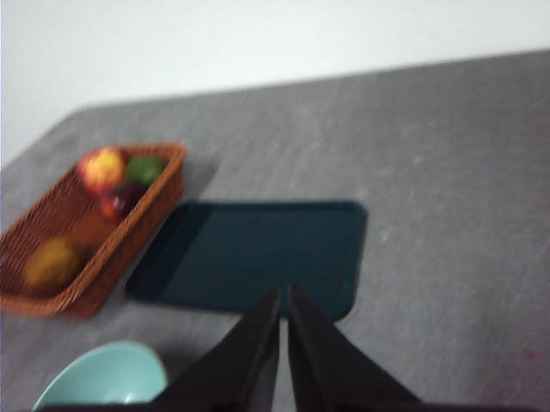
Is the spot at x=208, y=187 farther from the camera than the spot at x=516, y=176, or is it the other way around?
The spot at x=208, y=187.

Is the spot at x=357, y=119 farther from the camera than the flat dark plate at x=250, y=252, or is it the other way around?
The spot at x=357, y=119.

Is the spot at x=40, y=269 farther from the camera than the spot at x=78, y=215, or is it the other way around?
The spot at x=78, y=215.

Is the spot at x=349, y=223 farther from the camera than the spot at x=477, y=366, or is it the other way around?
The spot at x=349, y=223.

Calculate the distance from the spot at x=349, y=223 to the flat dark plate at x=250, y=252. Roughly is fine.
12 centimetres.

